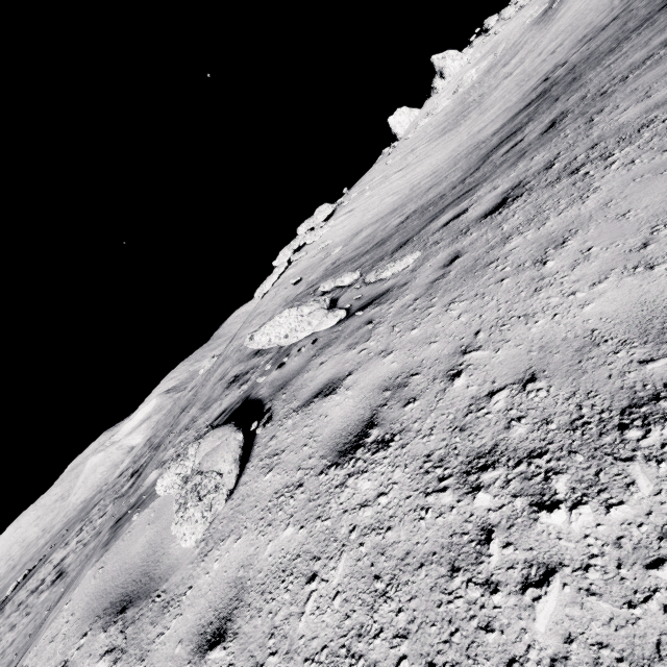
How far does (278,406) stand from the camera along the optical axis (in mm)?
3979

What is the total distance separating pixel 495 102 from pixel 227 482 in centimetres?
2257

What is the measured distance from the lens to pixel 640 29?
26.5 ft

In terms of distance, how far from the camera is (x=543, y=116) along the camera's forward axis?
833 centimetres

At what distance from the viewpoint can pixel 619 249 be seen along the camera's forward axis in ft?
7.60

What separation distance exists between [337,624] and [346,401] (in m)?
1.66

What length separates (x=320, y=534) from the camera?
2010 mm

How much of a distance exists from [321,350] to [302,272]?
11076 mm

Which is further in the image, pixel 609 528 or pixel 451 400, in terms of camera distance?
pixel 451 400

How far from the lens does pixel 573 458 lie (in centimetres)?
145

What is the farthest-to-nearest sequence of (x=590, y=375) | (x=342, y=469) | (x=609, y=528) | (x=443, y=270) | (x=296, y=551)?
1. (x=443, y=270)
2. (x=342, y=469)
3. (x=296, y=551)
4. (x=590, y=375)
5. (x=609, y=528)

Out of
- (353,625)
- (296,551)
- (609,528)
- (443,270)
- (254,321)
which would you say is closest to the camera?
(609,528)

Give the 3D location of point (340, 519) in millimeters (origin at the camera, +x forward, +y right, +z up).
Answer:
(2002, 41, -1117)

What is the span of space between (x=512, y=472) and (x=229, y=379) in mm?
7498

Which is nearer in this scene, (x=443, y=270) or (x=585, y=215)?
(x=585, y=215)

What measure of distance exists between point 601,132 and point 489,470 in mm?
5151

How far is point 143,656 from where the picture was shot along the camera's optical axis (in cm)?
214

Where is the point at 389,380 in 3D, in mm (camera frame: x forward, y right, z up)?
(2850, 476, -405)

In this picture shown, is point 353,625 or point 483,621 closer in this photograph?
point 483,621

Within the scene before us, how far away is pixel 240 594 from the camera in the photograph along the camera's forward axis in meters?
2.04

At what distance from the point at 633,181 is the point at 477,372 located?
238cm

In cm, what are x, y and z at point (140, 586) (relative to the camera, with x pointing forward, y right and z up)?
(279, -162, -212)

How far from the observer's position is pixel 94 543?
1171 centimetres
